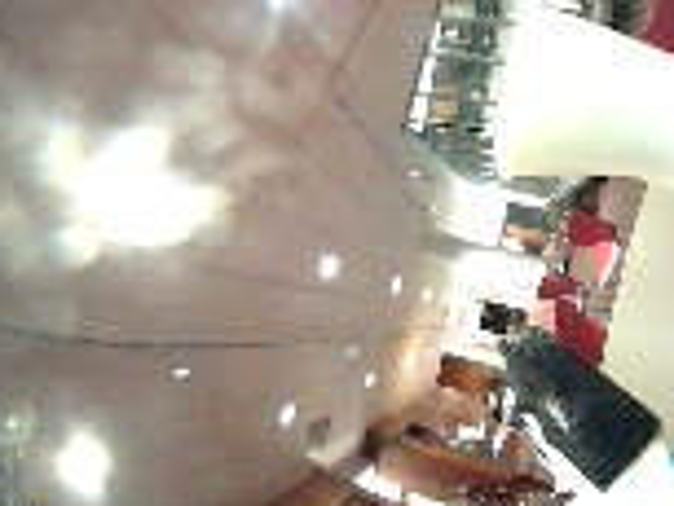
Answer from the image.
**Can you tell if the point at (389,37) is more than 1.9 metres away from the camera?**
Yep.

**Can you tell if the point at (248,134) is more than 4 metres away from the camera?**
Nope.

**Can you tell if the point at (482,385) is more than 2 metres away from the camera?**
Yep.

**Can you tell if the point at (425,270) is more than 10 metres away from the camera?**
Nope.

